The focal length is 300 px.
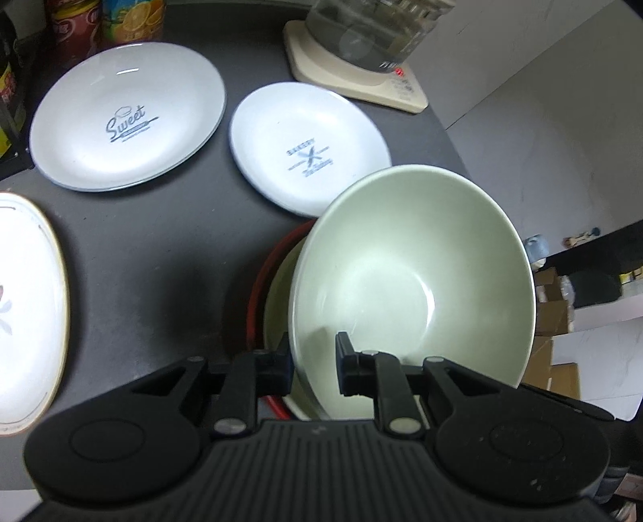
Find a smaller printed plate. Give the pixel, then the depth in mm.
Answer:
[310, 149], 299 mm

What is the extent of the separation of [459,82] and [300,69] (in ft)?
2.103

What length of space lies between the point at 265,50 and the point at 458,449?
1.456 ft

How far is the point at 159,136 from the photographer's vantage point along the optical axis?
236mm

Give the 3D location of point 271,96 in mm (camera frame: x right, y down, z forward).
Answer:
(-57, -186, 281)

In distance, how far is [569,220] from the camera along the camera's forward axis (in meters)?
0.692

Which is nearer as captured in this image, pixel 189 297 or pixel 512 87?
pixel 189 297

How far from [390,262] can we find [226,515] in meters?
0.173

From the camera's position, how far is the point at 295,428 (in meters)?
0.061

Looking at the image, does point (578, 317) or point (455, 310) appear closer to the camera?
point (455, 310)

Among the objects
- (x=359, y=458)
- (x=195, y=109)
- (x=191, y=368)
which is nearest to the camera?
(x=359, y=458)

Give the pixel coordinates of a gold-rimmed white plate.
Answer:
[28,305]

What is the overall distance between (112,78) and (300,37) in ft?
0.816

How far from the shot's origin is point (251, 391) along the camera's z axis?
0.076m

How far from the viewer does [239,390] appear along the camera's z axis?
7.6 cm

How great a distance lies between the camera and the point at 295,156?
28.9 cm

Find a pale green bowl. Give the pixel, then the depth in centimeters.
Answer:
(410, 281), 19.4 centimeters

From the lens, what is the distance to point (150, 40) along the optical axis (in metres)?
0.240

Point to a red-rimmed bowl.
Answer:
(257, 281)

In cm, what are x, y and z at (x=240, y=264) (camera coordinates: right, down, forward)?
(-7.2, -0.4, 24.8)

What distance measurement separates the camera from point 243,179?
26.7 cm
